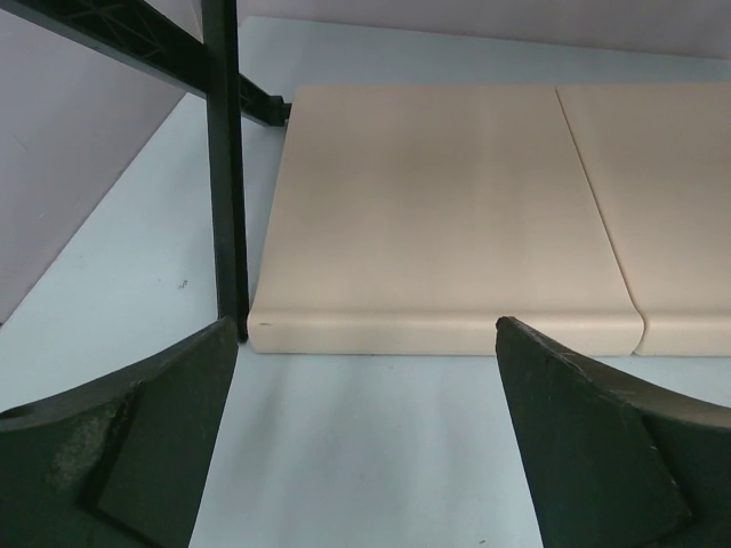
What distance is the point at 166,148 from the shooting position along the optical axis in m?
0.38

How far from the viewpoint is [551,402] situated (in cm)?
10.5

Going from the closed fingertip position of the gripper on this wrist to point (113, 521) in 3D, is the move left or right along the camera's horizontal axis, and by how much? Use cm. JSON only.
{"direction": "left", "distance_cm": 4.4}

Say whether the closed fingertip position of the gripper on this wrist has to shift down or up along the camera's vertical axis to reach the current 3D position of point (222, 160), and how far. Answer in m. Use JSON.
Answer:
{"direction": "up", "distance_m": 0.080}

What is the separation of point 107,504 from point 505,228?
25.7cm

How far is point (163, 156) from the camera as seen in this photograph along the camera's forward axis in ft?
1.23

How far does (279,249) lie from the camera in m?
0.28

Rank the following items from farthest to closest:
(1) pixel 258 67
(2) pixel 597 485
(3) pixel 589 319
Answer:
(1) pixel 258 67, (3) pixel 589 319, (2) pixel 597 485

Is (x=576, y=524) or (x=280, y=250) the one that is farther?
(x=280, y=250)

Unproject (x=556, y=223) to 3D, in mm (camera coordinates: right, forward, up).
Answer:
(122, 288, 35)

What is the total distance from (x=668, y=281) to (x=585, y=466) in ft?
0.73

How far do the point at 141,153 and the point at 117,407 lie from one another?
0.36 metres

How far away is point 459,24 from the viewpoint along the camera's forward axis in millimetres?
486

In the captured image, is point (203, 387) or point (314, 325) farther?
point (314, 325)

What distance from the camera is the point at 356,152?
32.8 cm

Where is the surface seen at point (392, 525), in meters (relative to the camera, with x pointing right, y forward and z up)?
(0.011, 0.213, -0.119)

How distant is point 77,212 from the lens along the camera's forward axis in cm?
38.3

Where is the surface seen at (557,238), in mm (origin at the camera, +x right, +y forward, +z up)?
(119, 281, 25)

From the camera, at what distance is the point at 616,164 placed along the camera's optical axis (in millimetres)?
319

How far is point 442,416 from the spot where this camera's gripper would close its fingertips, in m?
0.12

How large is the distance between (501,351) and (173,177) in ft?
1.03

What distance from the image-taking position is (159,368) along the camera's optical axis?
10.0 centimetres

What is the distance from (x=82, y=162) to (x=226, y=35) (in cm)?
24.0

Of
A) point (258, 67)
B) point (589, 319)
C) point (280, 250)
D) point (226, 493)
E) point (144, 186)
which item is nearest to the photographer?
point (226, 493)

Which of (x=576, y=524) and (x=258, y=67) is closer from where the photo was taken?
(x=576, y=524)

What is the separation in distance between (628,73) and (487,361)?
0.36 meters

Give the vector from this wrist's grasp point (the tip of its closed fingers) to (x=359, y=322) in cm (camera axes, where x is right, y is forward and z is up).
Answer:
(-0.4, 10.0, -0.7)
